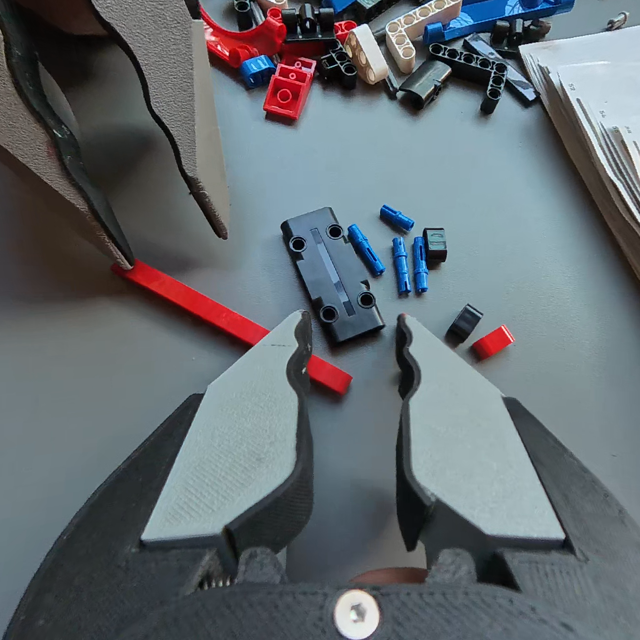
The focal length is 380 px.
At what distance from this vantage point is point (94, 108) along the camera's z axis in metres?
0.192

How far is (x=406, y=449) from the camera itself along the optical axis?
0.248 feet

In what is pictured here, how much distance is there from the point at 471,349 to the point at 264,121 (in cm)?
14.0

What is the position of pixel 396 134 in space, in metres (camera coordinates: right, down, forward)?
(0.038, -0.086, 0.185)

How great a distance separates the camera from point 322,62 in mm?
189

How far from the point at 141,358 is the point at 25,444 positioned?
48mm

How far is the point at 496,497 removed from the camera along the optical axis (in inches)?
2.52

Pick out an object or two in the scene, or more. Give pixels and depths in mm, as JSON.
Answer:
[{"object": "grey table", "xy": [50, 416], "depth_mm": 146}, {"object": "long flat red strip", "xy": [206, 306], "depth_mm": 152}]

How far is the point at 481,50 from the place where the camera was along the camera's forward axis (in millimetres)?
197

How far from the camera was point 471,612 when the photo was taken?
0.146ft

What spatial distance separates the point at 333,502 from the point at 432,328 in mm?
78

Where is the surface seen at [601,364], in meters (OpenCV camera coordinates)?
(0.118, 0.019, 0.145)

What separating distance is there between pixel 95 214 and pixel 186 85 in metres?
0.051

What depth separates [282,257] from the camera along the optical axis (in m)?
0.165

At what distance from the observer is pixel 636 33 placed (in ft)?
0.660
